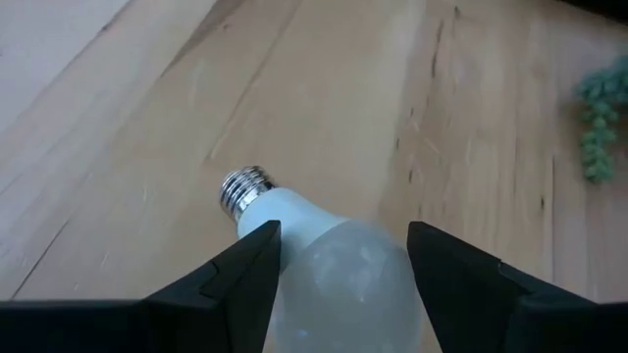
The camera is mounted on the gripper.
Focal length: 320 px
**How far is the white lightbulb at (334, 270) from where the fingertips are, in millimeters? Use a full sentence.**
The white lightbulb at (334, 270) is located 13 millimeters from the end effector's fingertips.

